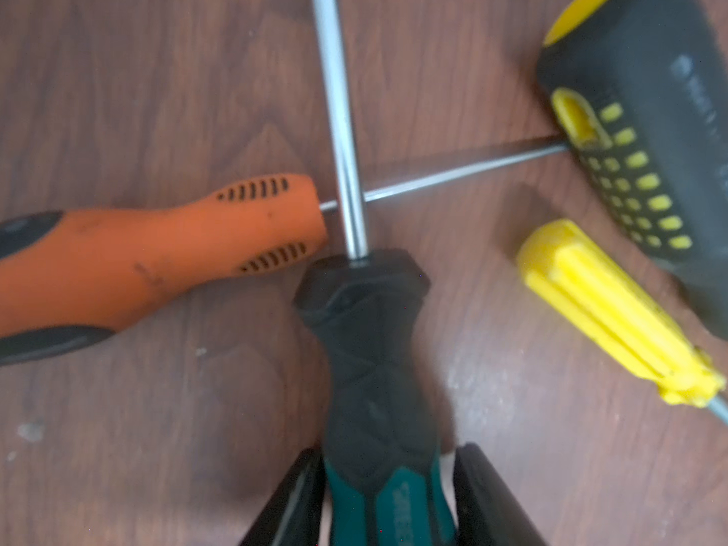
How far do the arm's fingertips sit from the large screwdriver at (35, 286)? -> ~8.6 cm.
